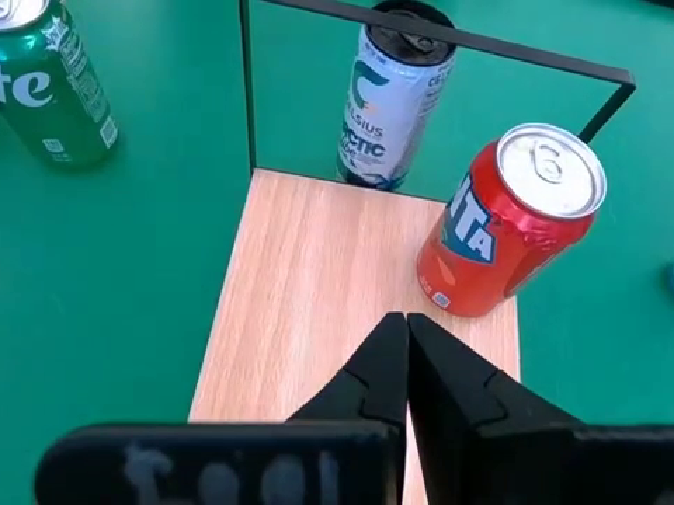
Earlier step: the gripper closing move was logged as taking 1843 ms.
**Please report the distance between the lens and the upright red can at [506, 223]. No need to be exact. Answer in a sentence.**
The upright red can at [506, 223] sits 20 cm from the camera.

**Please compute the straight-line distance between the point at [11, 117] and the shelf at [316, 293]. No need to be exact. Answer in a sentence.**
The actual distance between the point at [11, 117] and the shelf at [316, 293] is close to 23 cm.

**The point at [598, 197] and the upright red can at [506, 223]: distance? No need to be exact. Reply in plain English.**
Straight-line distance, the point at [598, 197] to the upright red can at [506, 223]: 4 cm.

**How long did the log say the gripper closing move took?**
The log said it took 1843 ms.

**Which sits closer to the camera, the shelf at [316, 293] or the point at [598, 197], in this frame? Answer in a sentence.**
Of the point at [598, 197] and the shelf at [316, 293], the one nearer the lens is the point at [598, 197].

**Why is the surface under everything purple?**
It's green, not purple.

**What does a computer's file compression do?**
It re-encodes data so that a file takes up less storage space.

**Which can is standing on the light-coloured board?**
The red can is standing on the board.

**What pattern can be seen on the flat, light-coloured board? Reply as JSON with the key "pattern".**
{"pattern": "wood grain"}

